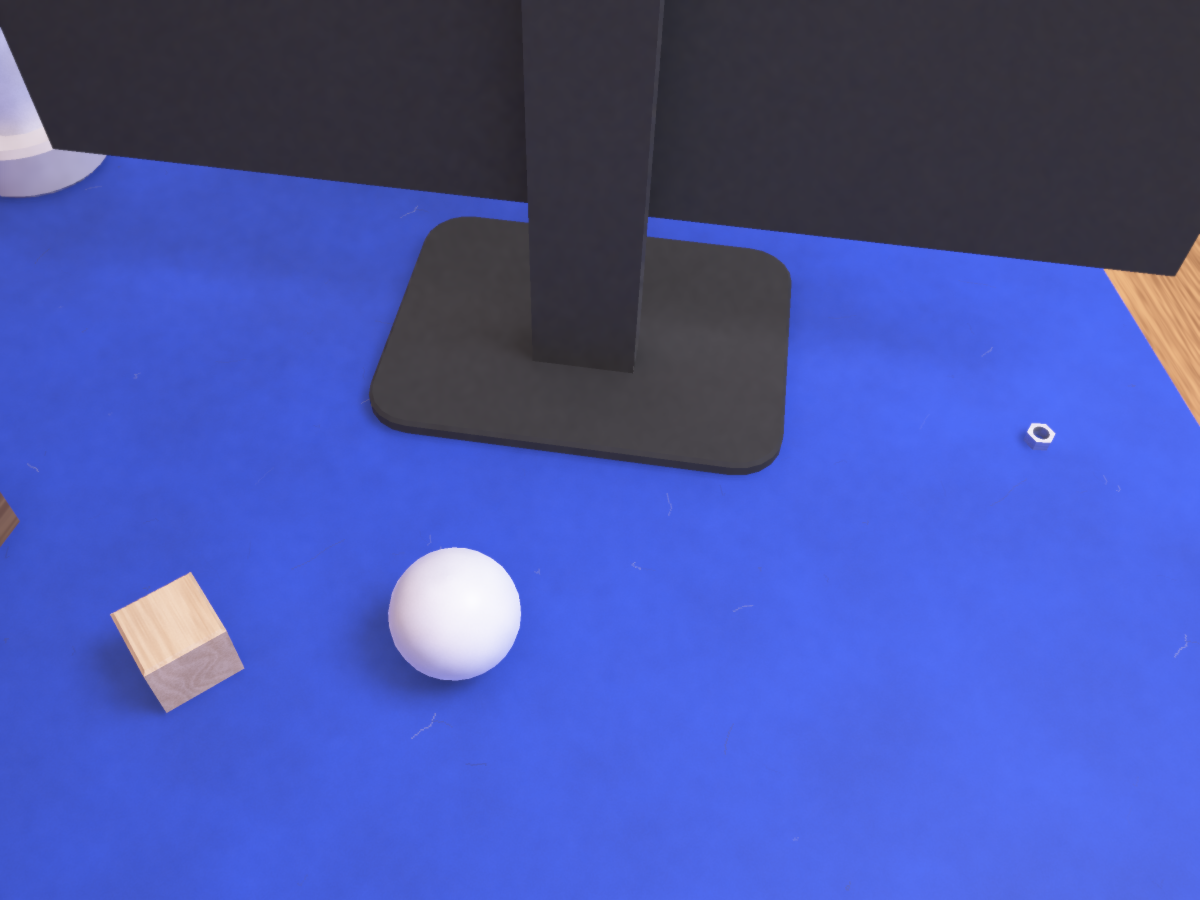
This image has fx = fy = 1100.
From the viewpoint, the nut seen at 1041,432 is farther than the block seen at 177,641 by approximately 13 cm.
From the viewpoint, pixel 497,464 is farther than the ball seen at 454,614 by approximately 12 cm.
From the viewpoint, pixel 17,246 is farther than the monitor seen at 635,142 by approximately 18 cm.
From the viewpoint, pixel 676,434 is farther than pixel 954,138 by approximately 8 cm.
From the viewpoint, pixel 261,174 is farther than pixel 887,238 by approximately 18 cm.
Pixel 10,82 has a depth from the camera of 65 cm.
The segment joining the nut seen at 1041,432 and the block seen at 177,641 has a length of 44 cm.
